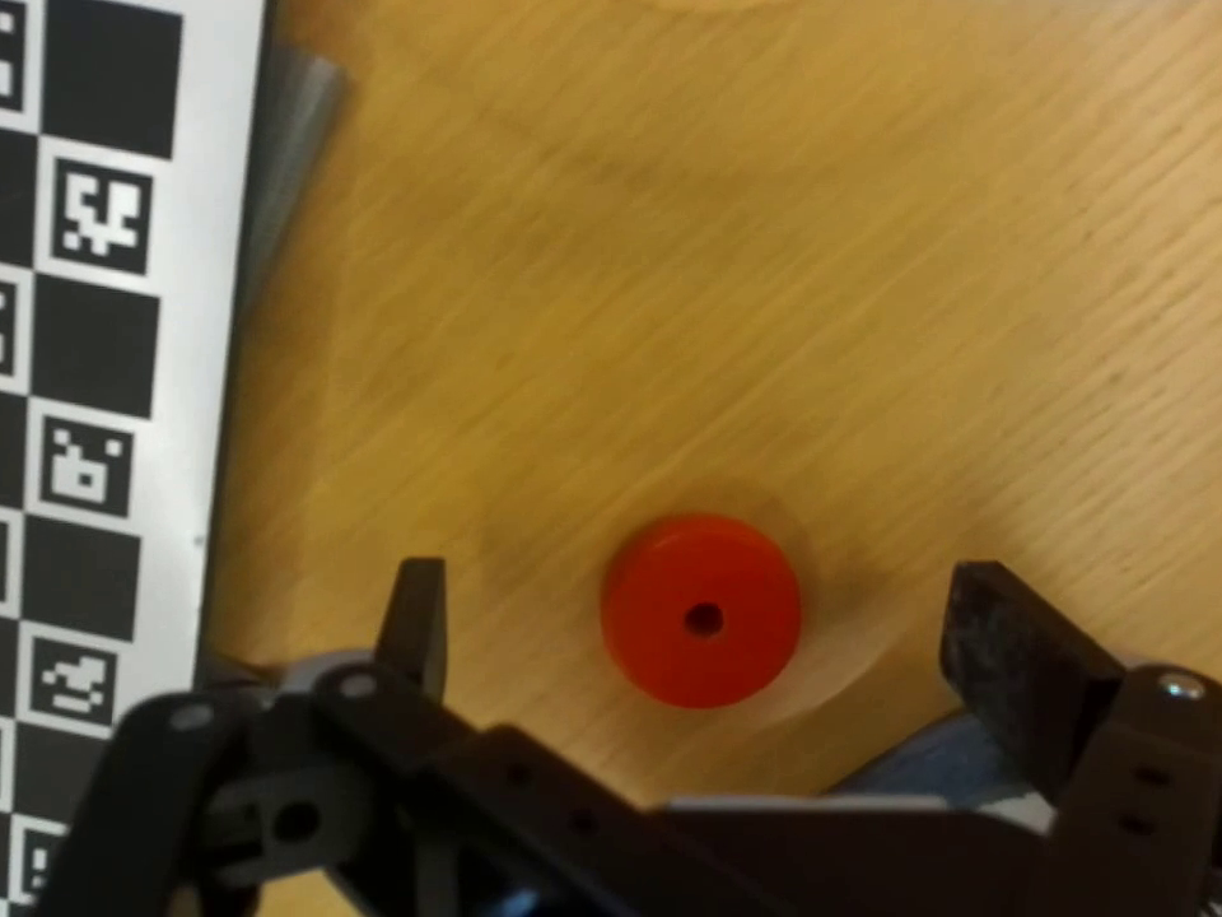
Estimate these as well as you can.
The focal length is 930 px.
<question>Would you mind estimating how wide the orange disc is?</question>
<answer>3.7 cm.</answer>
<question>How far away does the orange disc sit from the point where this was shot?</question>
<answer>16.9 cm.</answer>
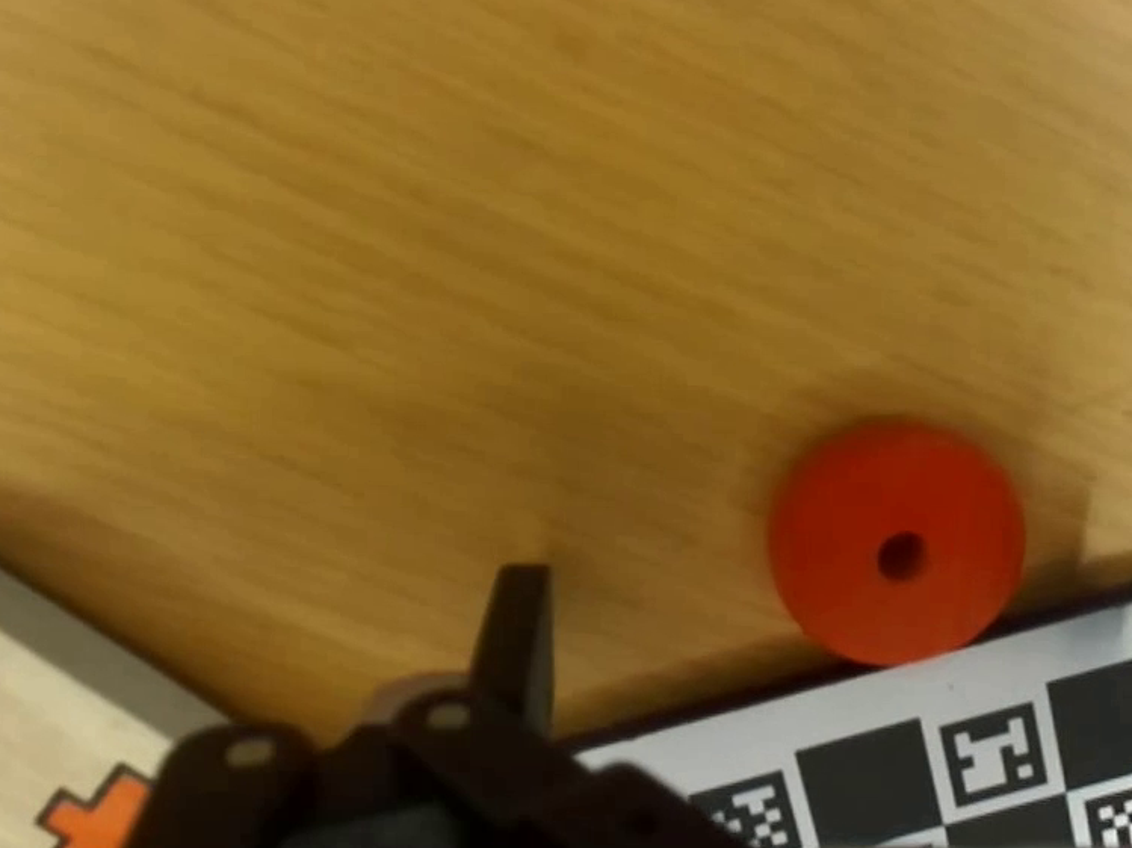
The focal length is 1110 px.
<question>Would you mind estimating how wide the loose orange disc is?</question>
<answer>3.7 cm.</answer>
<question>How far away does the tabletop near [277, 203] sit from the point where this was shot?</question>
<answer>14.5 cm.</answer>
